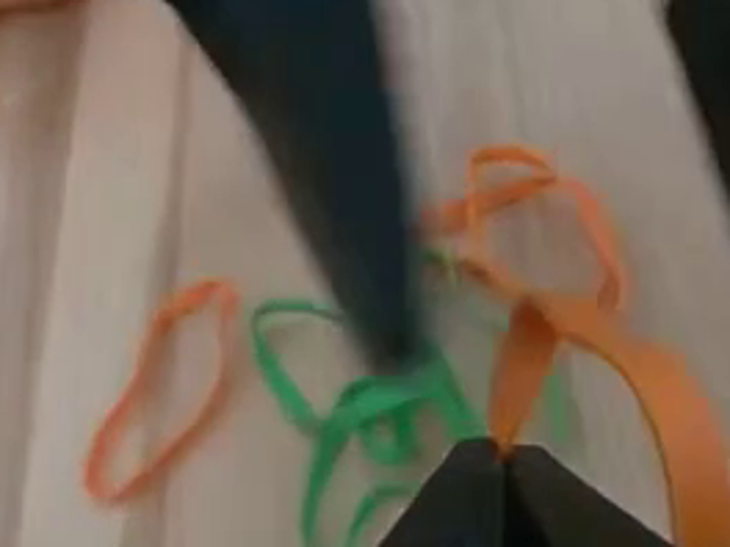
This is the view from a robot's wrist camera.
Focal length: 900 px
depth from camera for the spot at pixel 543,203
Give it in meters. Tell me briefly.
The depth of the spot at pixel 543,203 is 0.284 m.
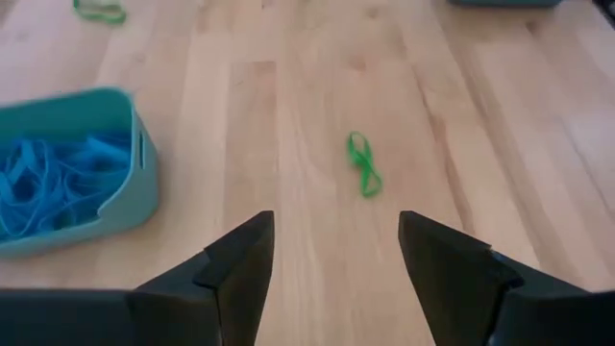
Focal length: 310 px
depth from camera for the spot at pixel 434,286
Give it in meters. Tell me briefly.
The depth of the spot at pixel 434,286 is 0.083 m.
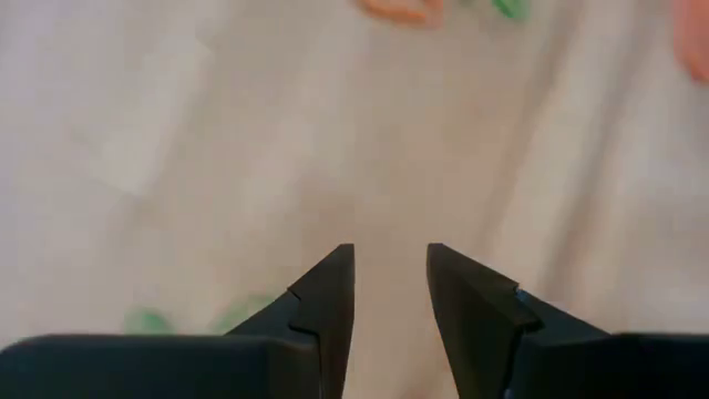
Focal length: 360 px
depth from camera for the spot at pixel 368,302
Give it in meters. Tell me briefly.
The depth of the spot at pixel 368,302 is 0.205 m.
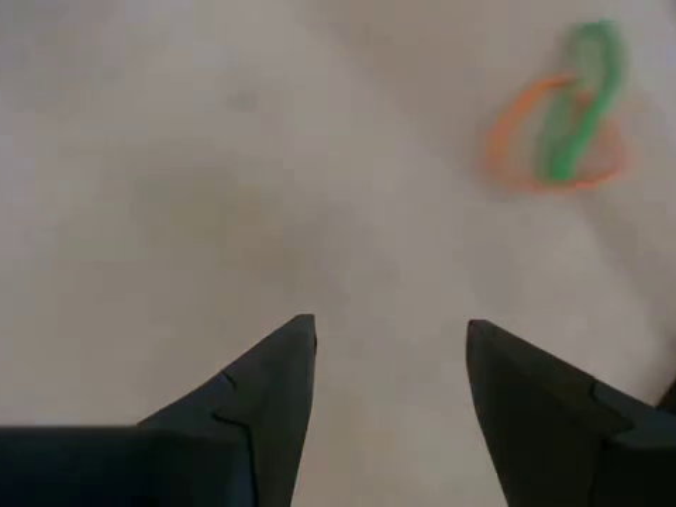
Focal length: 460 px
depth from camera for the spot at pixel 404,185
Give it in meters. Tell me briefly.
The depth of the spot at pixel 404,185 is 0.183 m.
